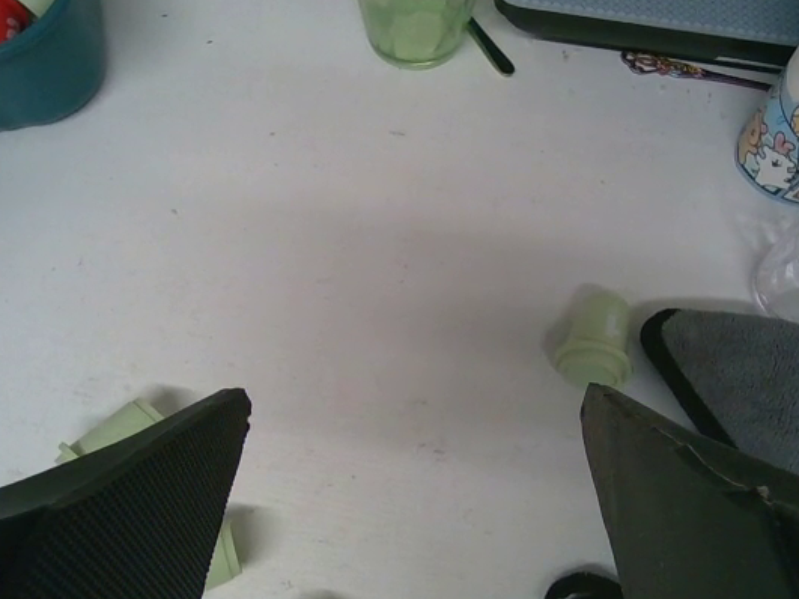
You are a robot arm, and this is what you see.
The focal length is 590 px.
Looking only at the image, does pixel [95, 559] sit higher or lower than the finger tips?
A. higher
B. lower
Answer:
B.
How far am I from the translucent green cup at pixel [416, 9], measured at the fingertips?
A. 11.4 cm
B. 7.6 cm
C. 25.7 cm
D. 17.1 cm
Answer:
C.
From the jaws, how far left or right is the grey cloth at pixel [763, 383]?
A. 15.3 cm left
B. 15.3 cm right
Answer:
B.
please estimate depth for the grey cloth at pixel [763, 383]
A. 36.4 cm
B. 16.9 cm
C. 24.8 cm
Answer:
C.
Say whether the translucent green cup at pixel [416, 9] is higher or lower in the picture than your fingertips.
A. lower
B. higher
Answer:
B.
